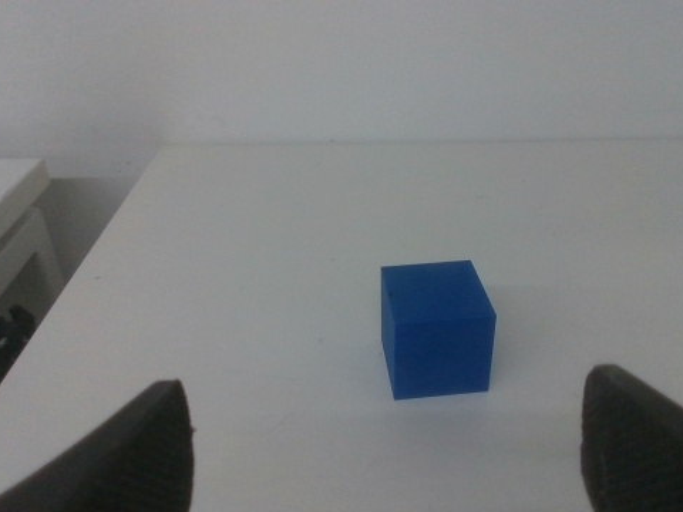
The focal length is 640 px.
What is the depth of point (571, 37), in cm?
58.4
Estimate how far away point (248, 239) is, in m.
0.485
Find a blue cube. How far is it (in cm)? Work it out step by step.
Location: (438, 317)
Edge pixels: (434, 263), (444, 395)
Size in pixels = √((444 - 434)² + (395 - 263)²) = 132 px
Actual size ≈ 6.9 cm
Depth = focal length · actual size / size in pixels = 640 · 6.9 / 132 = 33.5 cm
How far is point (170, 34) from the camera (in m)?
0.586
